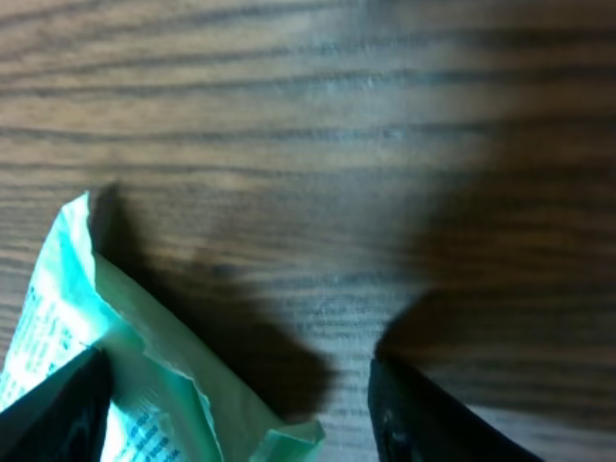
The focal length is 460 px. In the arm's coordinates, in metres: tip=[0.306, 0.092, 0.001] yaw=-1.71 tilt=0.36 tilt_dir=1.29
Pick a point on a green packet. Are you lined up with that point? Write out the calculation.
Green packet: at (189, 414)
Going straight down, the gripper lands at: (261, 340)
Offset right in the image ≈ -0.009 m
Offset up in the image ≈ -0.007 m
Image right, in the arm's axes = (cos(yaw), sin(yaw)) = (cos(-1.71), sin(-1.71)) = (-0.139, -0.990)
Image up, in the arm's axes = (-sin(yaw), cos(yaw)) = (0.990, -0.139)
Move = offset right · image right + offset up · image up = -0.009 · (-0.139, -0.990) + (-0.007) · (0.990, -0.139) = (-0.006, 0.010) m
New position = tip + move = (0.306, 0.092) + (-0.006, 0.010) = (0.300, 0.102) m
Length of the move = √((-0.006)² + 0.010²) = 0.012 m
Lined up (within 0.02 m)? 0.012 < 0.02, so yes
